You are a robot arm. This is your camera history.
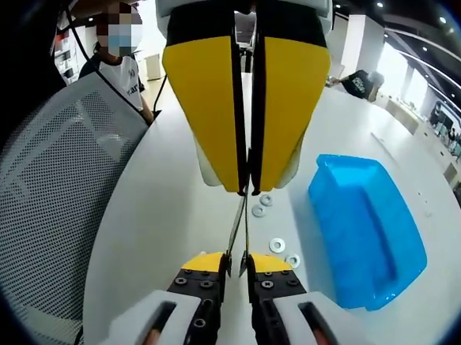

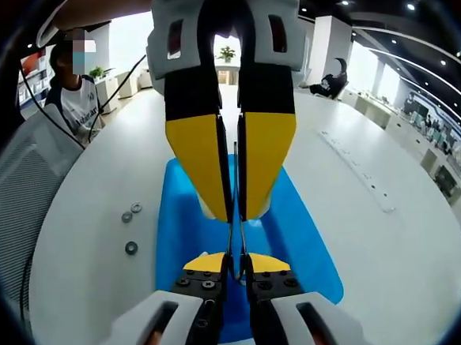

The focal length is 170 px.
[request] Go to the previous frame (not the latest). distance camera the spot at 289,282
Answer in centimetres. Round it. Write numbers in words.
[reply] six centimetres
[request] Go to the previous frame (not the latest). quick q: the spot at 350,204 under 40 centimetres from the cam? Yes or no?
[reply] yes
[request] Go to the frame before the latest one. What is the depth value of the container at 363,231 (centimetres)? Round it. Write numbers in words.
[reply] fifteen centimetres
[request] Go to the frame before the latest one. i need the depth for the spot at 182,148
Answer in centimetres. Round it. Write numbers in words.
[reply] twenty-five centimetres
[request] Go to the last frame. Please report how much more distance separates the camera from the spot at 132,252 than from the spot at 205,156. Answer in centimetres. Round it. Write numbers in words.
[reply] seven centimetres
